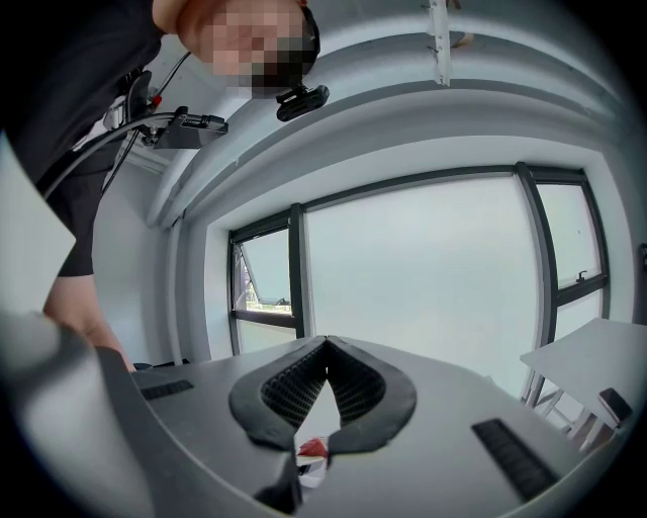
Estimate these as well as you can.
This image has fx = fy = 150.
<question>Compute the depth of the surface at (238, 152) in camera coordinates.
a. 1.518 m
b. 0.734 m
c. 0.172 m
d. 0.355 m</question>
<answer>b</answer>
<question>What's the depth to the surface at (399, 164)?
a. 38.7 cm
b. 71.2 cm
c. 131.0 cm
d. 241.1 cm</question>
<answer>b</answer>
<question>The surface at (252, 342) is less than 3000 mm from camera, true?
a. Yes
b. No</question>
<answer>a</answer>
